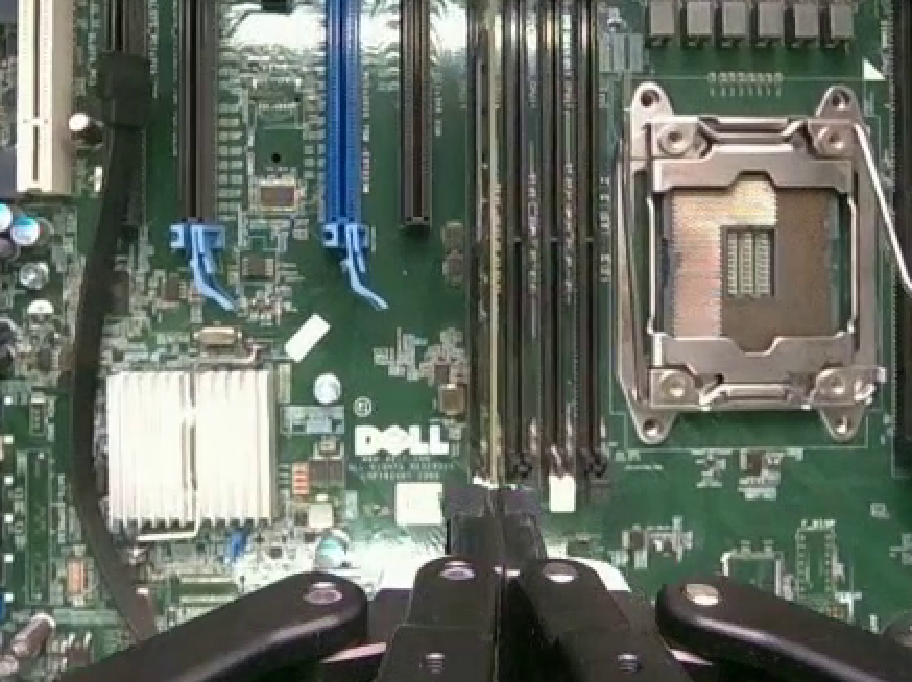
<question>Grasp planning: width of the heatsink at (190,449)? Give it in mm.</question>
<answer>Around 45 mm</answer>
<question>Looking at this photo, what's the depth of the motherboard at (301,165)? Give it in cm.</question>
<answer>Around 23.4 cm</answer>
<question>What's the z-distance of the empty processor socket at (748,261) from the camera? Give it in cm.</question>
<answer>Around 23.6 cm</answer>
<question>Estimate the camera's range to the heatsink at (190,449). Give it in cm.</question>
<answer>Around 22.5 cm</answer>
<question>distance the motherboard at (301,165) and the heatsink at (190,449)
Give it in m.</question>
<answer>Around 0.085 m</answer>
